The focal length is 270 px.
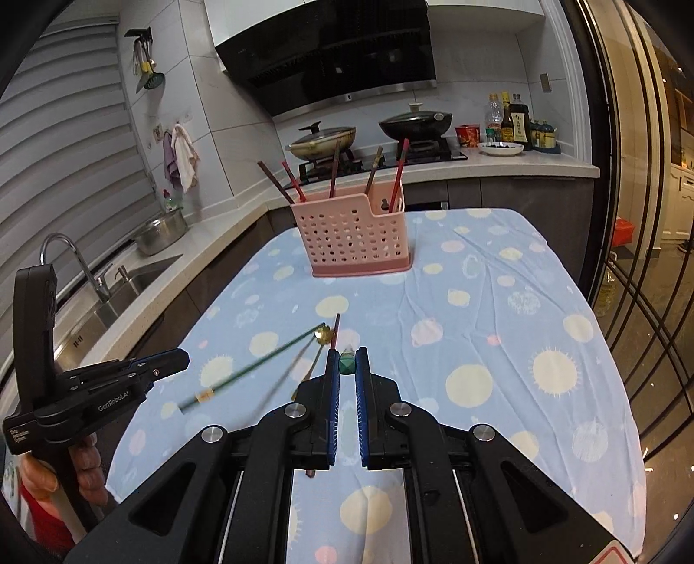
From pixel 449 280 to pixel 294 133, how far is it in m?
1.356

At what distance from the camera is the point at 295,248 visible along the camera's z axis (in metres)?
0.647

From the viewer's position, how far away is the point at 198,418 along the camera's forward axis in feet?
0.952

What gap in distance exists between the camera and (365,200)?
39.5 centimetres

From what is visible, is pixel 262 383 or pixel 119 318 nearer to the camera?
pixel 262 383

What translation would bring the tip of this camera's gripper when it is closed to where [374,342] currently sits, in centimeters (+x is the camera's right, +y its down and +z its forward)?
(3.1, 2.9, 21.1)

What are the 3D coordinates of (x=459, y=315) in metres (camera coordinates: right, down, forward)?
(0.149, 0.032, 0.340)

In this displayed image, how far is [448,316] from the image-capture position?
0.343 metres

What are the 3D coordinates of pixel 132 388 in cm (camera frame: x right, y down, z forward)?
(-12.8, 5.8, 11.3)

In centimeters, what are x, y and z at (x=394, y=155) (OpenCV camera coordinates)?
(21.3, -63.6, 113.9)

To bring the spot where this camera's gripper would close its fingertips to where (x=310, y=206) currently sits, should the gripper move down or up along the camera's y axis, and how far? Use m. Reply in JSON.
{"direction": "up", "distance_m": 0.175}

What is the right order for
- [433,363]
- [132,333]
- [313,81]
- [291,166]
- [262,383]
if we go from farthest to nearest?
[291,166]
[313,81]
[132,333]
[262,383]
[433,363]

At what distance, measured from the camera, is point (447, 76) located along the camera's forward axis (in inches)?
38.42

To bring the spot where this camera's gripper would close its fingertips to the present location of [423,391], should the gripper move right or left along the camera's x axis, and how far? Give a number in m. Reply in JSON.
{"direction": "right", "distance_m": 0.079}

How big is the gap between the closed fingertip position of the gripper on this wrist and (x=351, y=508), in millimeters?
161

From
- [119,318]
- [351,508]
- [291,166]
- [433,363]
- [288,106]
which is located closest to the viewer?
[351,508]

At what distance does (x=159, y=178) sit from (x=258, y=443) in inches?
55.98

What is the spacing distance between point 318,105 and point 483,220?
44.21 inches

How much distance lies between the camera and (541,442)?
0.571 feet

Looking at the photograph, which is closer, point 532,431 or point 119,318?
point 532,431

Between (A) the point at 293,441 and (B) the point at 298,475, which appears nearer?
(A) the point at 293,441

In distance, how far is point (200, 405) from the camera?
30.8 centimetres

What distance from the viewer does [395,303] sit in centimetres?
39.3

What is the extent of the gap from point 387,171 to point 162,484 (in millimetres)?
983

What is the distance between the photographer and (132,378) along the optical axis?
11.2 centimetres

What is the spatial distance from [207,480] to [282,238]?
0.711 m

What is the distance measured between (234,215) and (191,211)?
36.4 centimetres
